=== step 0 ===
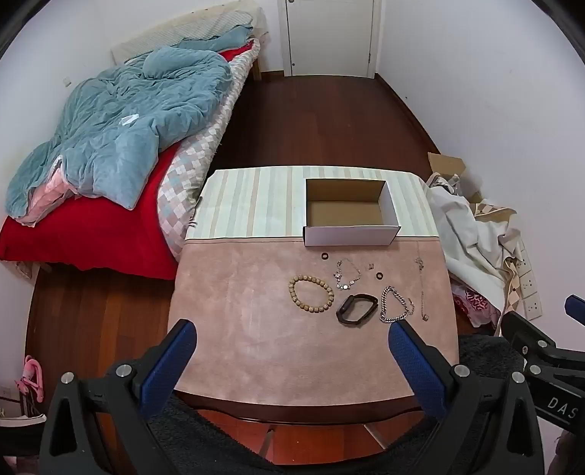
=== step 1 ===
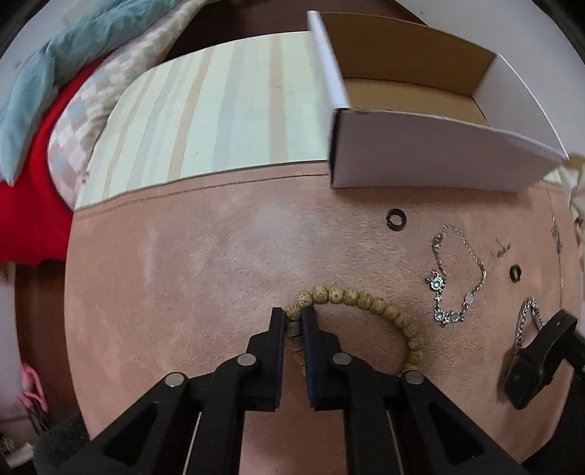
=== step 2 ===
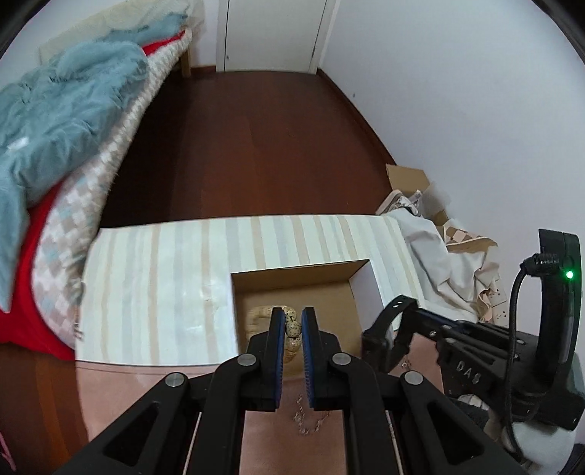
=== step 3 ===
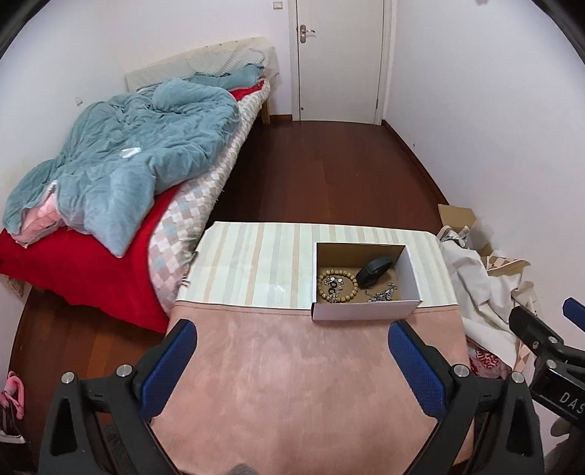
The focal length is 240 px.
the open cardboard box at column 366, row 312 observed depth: 35.6 cm
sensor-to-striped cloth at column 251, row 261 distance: 47.9 cm
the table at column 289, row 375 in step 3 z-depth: 32.3 cm
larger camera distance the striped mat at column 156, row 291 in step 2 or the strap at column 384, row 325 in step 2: The striped mat
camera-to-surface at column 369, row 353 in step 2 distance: 17.5 cm
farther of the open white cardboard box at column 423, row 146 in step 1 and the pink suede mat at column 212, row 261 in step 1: The pink suede mat
